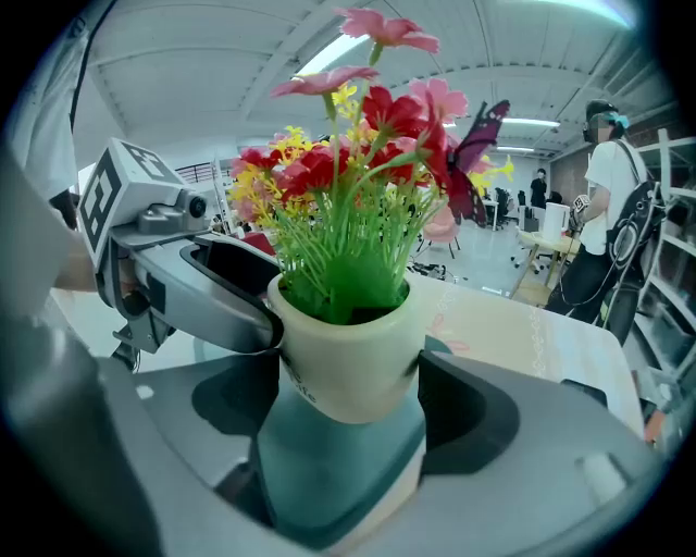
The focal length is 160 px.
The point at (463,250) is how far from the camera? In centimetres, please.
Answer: 246.2 centimetres
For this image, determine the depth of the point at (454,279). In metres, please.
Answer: 1.743 metres
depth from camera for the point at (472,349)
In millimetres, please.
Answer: 163 millimetres
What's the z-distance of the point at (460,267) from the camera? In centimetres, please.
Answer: 198.5 centimetres
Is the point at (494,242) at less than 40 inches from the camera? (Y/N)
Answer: N
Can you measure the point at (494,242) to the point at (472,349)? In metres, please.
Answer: 3.838 metres
